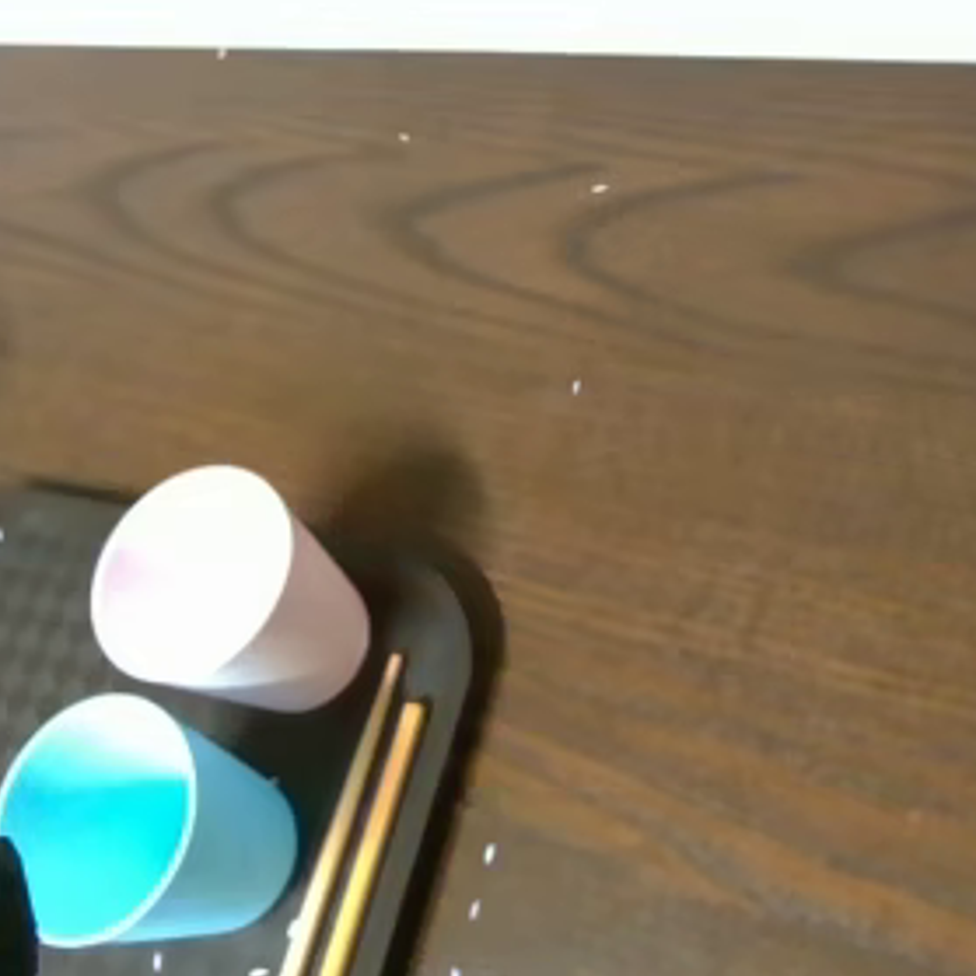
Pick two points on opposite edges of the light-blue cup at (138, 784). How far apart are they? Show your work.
True size: about 7.5 cm
Endpoints: (131, 699), (153, 939)
Apparent size = sqrt((153 - 131)^2 + (939 - 699)^2) = 241 px
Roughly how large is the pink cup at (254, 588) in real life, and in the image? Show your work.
True size: about 9.5 cm
Endpoints: (103, 553), (365, 614)
Apparent size = sqrt((365 - 103)^2 + (614 - 553)^2) = 269 px
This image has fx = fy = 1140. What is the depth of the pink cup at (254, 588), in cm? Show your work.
Depth = focal length * true size / apparent size = 1140 * 9.5 / 269 = 40.3 cm
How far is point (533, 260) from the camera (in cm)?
50.1
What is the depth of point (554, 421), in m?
0.464
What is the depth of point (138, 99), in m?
0.641
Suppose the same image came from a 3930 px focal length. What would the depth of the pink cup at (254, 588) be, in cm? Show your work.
Depth = focal length * true size / apparent size = 3930 * 9.5 / 269 = 138.8 cm
